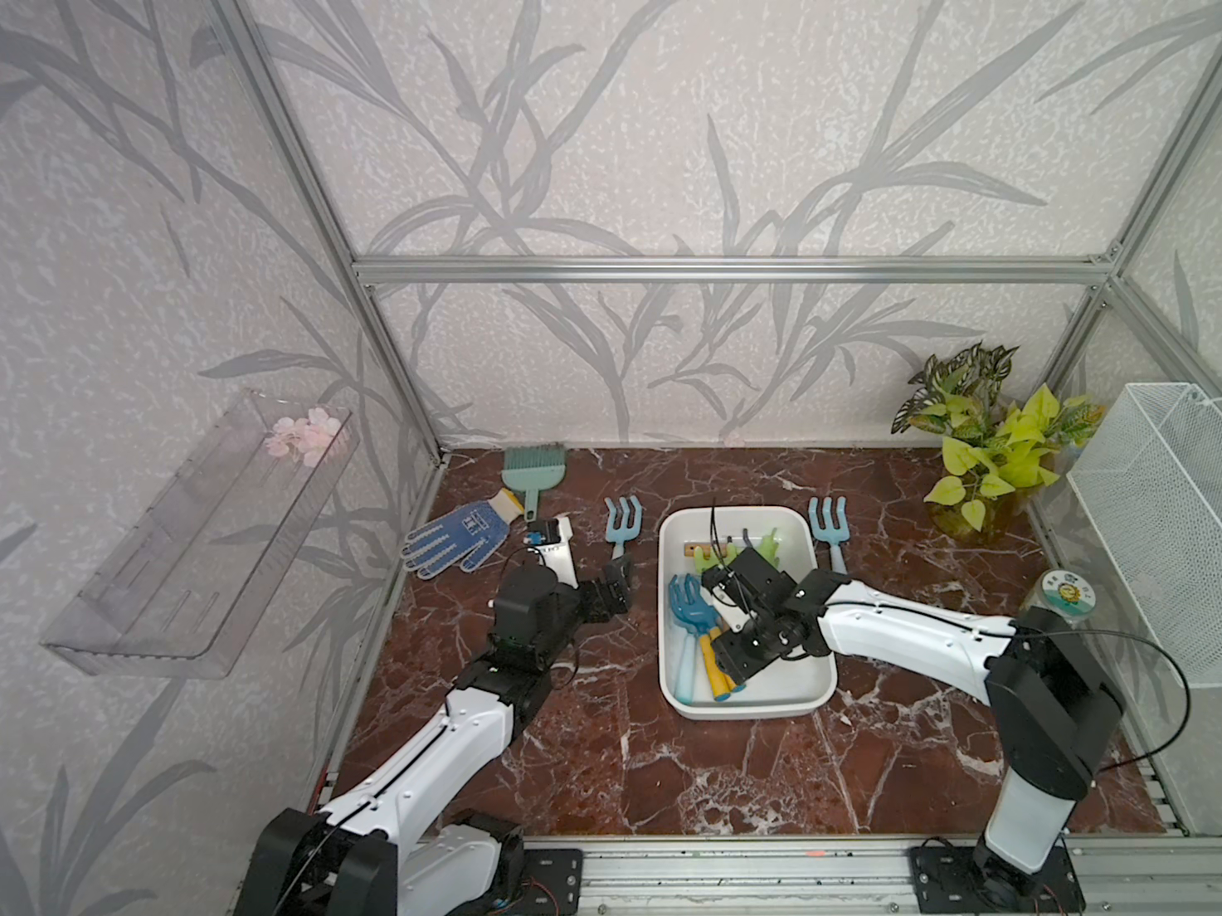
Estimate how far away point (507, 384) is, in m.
1.161
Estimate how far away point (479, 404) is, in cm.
119.0
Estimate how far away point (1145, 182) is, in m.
0.875
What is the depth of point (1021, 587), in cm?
102.7
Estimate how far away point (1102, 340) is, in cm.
102.1
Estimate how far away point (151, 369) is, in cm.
63.7
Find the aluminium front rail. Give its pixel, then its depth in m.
(675, 880), 0.764 m
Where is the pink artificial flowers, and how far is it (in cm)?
(305, 438), 78.3 cm
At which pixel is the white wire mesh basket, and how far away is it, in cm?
(1214, 601), 94.5 cm
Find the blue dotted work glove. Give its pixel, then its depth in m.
(477, 528), 1.099 m
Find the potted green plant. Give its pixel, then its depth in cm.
(994, 450), 91.1 cm
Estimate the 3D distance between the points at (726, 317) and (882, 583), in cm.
52.9
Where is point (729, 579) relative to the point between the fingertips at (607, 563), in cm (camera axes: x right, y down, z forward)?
16.3, 0.4, -13.3
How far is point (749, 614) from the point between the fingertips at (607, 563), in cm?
23.2
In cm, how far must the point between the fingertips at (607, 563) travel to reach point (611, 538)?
23.5
